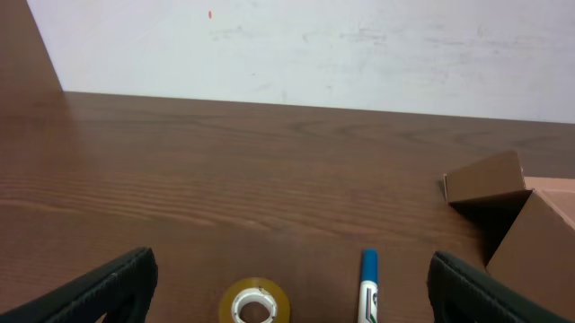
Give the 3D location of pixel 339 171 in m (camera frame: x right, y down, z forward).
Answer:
(0.069, 0.014, 0.415)

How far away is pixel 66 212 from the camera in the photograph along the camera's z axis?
335mm

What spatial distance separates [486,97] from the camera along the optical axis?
21.57 inches

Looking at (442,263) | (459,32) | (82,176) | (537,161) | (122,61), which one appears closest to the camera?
(442,263)

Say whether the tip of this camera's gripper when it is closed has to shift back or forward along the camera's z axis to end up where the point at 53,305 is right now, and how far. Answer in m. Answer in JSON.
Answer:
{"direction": "back", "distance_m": 0.037}

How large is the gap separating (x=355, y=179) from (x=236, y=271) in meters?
0.20

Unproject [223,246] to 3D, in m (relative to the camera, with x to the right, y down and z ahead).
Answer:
(-0.069, 0.087, 0.299)

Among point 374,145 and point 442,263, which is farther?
point 374,145

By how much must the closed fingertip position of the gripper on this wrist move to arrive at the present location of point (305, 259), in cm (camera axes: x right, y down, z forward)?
(1.6, 6.3, 19.2)

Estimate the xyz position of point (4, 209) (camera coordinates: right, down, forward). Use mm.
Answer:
(-331, 55, 335)

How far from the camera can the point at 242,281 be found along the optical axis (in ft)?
0.81

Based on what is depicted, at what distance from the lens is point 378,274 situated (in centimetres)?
27.5

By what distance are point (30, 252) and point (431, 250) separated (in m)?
0.40

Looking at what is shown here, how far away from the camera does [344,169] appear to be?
1.382 ft

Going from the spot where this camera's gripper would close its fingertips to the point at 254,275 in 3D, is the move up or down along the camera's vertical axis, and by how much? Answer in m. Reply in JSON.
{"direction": "down", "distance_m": 0.073}

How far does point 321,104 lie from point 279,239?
352 millimetres

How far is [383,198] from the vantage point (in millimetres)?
368

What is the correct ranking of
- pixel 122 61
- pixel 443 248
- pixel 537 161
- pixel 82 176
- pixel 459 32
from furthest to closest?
pixel 122 61
pixel 459 32
pixel 537 161
pixel 82 176
pixel 443 248

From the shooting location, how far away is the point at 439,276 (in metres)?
0.09

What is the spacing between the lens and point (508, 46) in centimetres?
49.7

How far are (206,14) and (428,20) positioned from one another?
1.270 feet

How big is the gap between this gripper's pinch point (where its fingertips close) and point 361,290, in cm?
18.2

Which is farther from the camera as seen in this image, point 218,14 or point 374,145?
point 218,14

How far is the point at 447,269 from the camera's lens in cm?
8.3

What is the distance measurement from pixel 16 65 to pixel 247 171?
0.52 m

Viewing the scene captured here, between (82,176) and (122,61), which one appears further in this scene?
(122,61)

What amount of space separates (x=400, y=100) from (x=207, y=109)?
38.0cm
